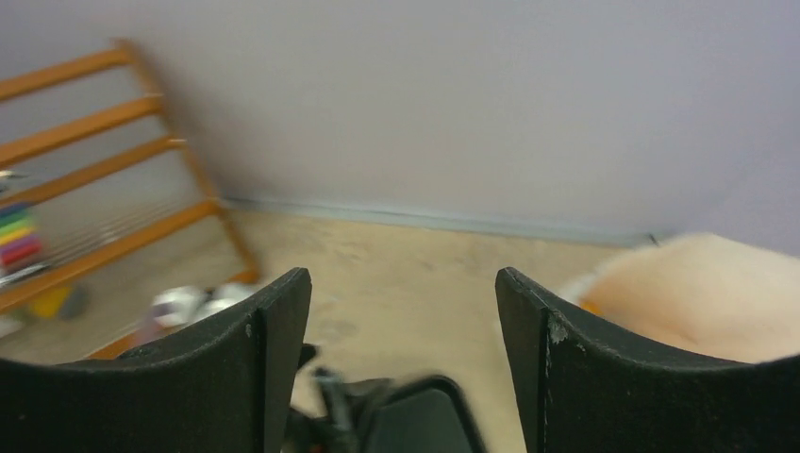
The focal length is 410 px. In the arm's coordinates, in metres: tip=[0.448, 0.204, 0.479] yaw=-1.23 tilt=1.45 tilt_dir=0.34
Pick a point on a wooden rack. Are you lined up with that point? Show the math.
Wooden rack: at (65, 134)
Going straight down, the gripper lands at: (384, 427)
Offset right in the picture ~ -0.307 m
Offset up in the picture ~ 0.208 m
Picture right, in the arm's axes = (cos(yaw), sin(yaw)) = (cos(-1.23), sin(-1.23)) = (0.334, -0.942)
Picture up, in the arm's axes = (-sin(yaw), cos(yaw)) = (0.942, 0.334)
Move = offset right * picture right + offset up * picture up = -0.307 * (0.334, -0.942) + 0.208 * (0.942, 0.334) = (0.093, 0.359) m
Target = tip + move = (0.448, 0.204) + (0.093, 0.359) = (0.541, 0.563) m
Distance to move = sqrt(0.093**2 + 0.359**2) = 0.371 m
Lined up (within 0.02 m)? 0.371 >= 0.02, so no
